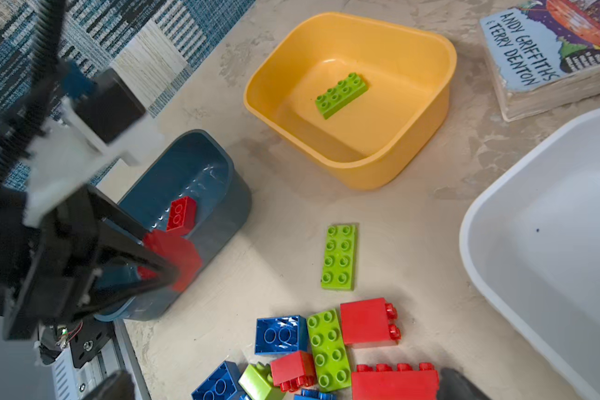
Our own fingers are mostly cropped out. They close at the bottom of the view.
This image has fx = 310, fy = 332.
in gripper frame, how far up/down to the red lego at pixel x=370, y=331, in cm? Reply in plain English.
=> The TCP, moving up or down in the gripper's own frame to center on the red lego at pixel x=370, y=331, needs to go 11.2 centimeters down.
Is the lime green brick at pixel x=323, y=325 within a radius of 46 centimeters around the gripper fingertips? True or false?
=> True.
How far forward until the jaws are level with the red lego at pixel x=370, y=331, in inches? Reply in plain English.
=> Moving straight along its axis, the tool tip reaches the level of the red lego at pixel x=370, y=331 after 5.3 inches.
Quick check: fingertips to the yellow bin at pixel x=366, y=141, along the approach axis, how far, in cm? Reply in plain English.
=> The approach-axis offset between the TCP and the yellow bin at pixel x=366, y=141 is 31.9 centimeters.
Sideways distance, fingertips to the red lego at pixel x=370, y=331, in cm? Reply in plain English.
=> The horizontal offset in the image from the tool tip to the red lego at pixel x=370, y=331 is 7.0 centimeters to the right.
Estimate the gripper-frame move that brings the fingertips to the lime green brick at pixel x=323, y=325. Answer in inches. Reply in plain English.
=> In the end effector's own frame, reaching the lime green brick at pixel x=323, y=325 takes a move of 1.3 inches to the right, 5.2 inches down and 6.3 inches forward.
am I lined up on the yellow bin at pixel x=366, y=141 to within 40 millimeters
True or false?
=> False.
